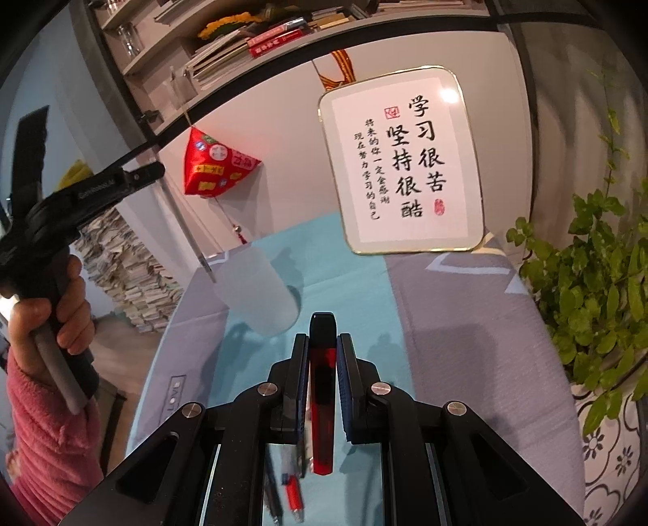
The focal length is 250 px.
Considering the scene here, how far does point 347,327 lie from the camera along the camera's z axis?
0.28m

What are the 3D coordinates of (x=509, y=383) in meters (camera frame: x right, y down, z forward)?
(0.166, 0.095, 0.159)

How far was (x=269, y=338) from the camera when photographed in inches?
12.39

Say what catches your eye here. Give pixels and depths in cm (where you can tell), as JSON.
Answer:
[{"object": "pen", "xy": [190, 234]}, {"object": "bench", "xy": [445, 323], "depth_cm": 23.2}, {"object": "framed calligraphy sign", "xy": [405, 161], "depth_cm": 27.4}, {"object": "cup", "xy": [259, 291], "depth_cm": 26.8}, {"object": "red utility knife", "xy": [322, 404], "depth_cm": 11.1}]

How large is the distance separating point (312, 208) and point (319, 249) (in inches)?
12.77

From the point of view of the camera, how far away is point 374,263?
1.095 ft

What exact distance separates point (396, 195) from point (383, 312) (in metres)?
0.15

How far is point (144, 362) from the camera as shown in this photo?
1.24m

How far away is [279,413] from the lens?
0.233 feet

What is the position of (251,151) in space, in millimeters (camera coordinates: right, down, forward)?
(-185, -327, 575)

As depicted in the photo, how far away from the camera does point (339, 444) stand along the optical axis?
18.8 centimetres

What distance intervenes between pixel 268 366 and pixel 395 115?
0.35 meters

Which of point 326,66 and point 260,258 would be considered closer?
point 260,258

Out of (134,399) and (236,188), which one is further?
(134,399)

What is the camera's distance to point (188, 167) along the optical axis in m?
0.49

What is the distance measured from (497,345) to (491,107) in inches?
23.98

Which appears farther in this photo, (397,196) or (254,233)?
(254,233)

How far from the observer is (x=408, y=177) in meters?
0.28
